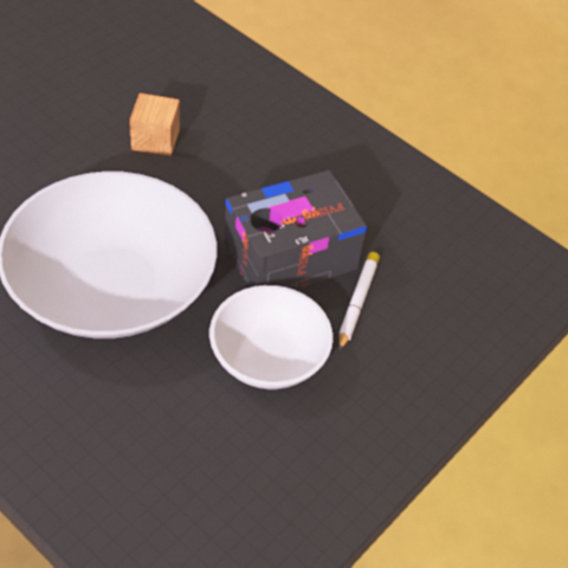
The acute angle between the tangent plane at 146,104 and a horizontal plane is 0°.
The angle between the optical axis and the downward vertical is 39°.
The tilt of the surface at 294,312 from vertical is 36°.
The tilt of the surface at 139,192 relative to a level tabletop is 59°.
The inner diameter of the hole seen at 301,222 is 11 millimetres.
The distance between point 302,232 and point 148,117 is 203 millimetres.
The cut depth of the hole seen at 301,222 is 8 millimetres.
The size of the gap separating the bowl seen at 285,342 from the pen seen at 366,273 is 19 millimetres.
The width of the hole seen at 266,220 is 28 millimetres.
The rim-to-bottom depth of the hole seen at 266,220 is 25 millimetres.
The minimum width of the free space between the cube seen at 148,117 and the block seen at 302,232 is 118 millimetres.
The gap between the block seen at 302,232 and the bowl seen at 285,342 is 8 millimetres.
